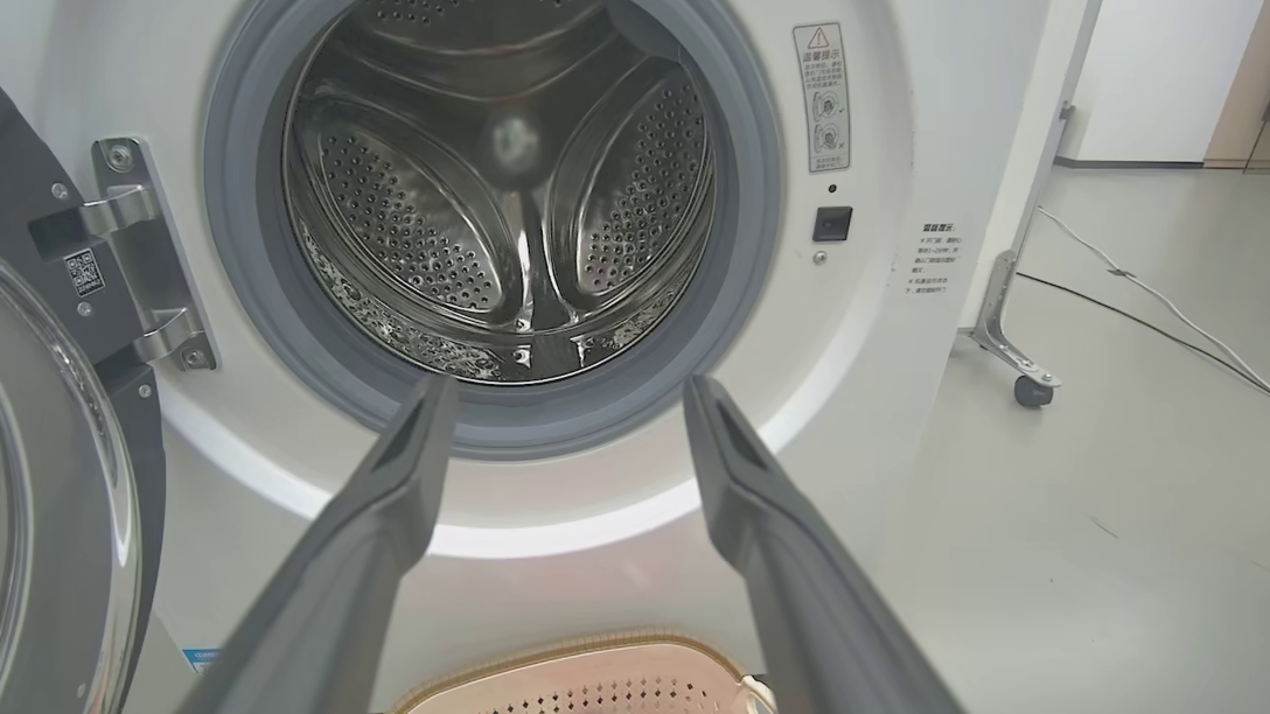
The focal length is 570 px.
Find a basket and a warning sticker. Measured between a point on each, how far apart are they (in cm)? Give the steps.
Basket: at (515, 698), depth: about 42.3 cm
Warning sticker: at (816, 39), depth: about 26.7 cm
Difference across the image: about 44.4 cm
Depth difference = 42.3 - 26.7 = 15.6 cm
Distance = sqrt(difference across the image^2 + depth difference^2) = sqrt(44.4^2 + 15.6^2) = 47.1 cm
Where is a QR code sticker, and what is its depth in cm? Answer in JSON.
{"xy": [84, 270], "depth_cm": 25.8}
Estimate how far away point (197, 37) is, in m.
0.266
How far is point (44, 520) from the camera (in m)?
0.213
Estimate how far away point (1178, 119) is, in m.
2.397
